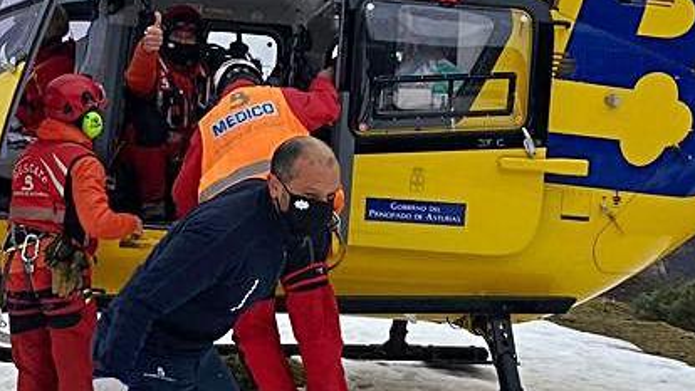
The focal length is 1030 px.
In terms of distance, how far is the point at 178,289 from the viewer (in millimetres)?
2810

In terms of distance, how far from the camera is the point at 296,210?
2897 millimetres

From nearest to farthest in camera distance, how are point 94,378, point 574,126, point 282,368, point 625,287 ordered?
point 94,378
point 282,368
point 574,126
point 625,287

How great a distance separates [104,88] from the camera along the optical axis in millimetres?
5128

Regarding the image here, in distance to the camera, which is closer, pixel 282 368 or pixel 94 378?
pixel 94 378

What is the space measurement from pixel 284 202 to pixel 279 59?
3732mm

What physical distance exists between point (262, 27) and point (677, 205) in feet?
8.70

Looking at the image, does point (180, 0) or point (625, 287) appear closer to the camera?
point (180, 0)

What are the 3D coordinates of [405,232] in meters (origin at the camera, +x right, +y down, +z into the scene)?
(0.28, 0.18, 5.09)

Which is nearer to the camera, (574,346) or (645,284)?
(574,346)

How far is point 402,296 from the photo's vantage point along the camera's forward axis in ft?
17.5

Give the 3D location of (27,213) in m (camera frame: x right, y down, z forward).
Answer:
(-1.31, 0.07, 4.15)

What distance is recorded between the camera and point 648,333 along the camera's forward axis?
36.8ft

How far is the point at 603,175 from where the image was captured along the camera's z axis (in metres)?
5.47

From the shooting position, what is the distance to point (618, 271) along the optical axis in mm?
5671

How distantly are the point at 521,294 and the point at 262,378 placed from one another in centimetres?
164

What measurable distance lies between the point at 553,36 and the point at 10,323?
2.98m

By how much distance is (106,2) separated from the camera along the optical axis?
16.6ft

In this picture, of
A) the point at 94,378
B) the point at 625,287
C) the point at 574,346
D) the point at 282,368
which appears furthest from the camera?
the point at 625,287

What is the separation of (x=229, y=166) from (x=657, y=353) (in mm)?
6891

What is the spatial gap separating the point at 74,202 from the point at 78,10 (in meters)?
1.52

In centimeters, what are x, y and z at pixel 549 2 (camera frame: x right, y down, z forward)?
(101, -97, 539)

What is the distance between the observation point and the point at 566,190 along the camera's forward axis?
5414 mm
